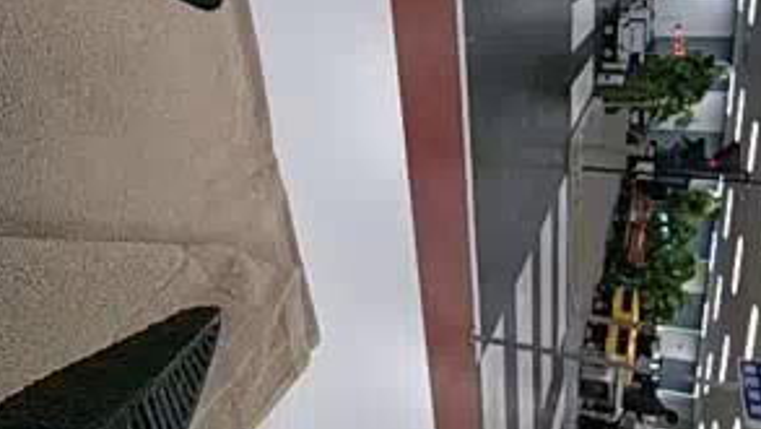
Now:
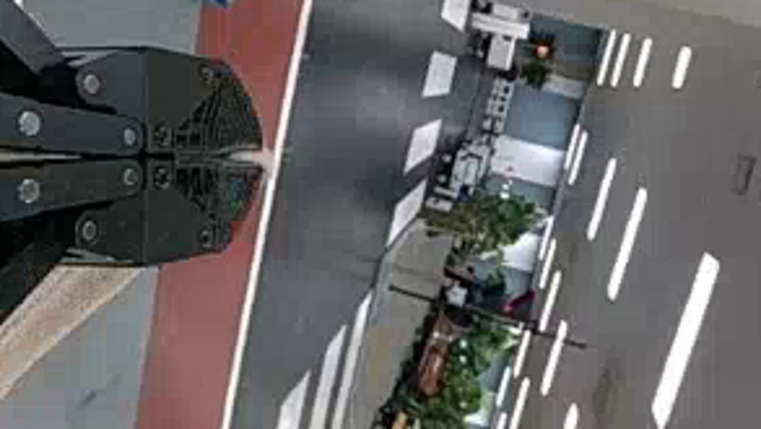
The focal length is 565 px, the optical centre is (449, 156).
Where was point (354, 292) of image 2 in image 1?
[551, 179]
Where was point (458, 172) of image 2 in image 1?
[624, 41]
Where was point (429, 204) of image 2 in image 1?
[601, 81]
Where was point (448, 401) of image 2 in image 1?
[660, 271]
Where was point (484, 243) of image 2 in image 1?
[668, 106]
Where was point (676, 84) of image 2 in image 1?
out of view
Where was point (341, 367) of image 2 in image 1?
[556, 247]
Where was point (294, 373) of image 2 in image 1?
[520, 253]
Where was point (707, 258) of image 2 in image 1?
out of view
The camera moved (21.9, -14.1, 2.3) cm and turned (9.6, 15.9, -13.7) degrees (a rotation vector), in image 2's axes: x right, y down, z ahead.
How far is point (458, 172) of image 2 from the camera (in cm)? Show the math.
Same point in image 1: (624, 41)
Lens distortion: small
Corrected for the turn = (624, 41) rotated by (-9.6, -15.9, 13.7) degrees = (471, 164)
Shift in x = 471 - 458 = 13 px
Pixels from centre = 471 - 449 = 22 px
Depth = (focal length · move right - pixels from centre · move ahead) / shift = (565 · 21.9 - 22 · 2.3) / 13 = (12373.5 - 50.6) / 13 = 12322.9 / 13 = 947.9 cm
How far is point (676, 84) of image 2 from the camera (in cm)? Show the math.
Same point in image 1: out of view, so can't triangulate
Depth by eye ≈ 604.0 cm
